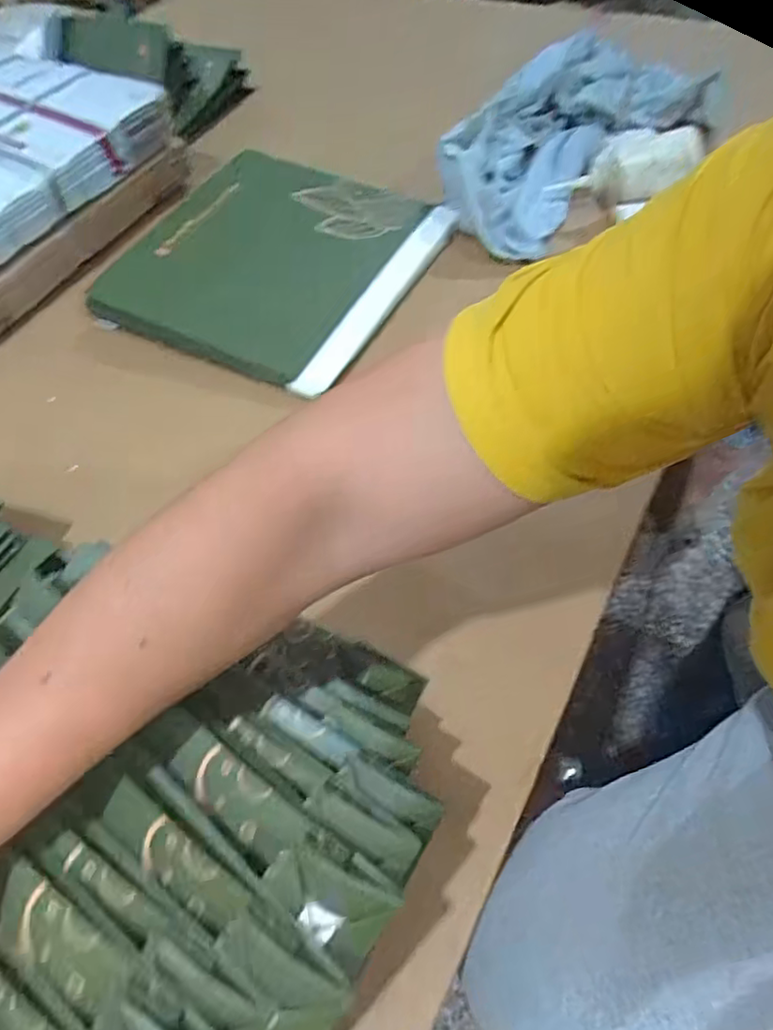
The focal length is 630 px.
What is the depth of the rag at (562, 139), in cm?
79.7
